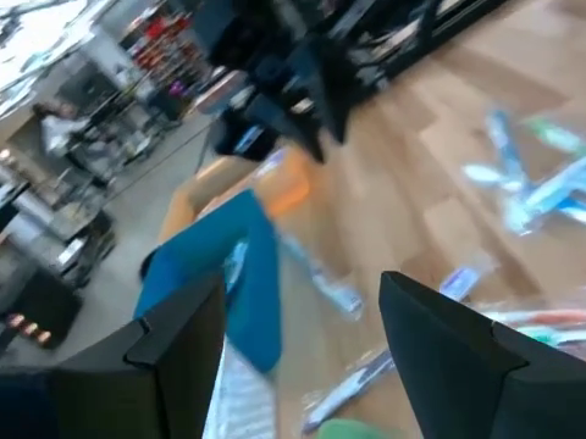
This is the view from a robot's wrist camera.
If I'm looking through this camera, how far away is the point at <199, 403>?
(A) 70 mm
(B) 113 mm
A

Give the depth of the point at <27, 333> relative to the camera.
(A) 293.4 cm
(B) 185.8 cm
A

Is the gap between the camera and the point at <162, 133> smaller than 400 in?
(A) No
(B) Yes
B

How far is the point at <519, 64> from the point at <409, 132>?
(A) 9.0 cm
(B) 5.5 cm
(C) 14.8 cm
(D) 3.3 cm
C

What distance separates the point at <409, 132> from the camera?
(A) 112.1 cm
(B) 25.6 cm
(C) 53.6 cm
C

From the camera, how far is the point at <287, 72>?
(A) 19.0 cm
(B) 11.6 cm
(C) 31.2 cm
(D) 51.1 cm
C

